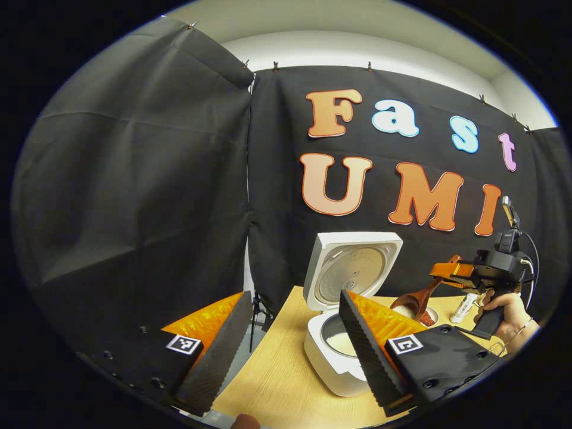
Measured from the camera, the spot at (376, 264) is 34.7 cm away.
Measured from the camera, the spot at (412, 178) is 62.5 cm away.
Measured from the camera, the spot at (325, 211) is 76.5 cm away.
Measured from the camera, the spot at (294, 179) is 81.9 cm away.
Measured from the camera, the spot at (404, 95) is 56.7 cm away.
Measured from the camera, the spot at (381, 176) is 66.9 cm away.
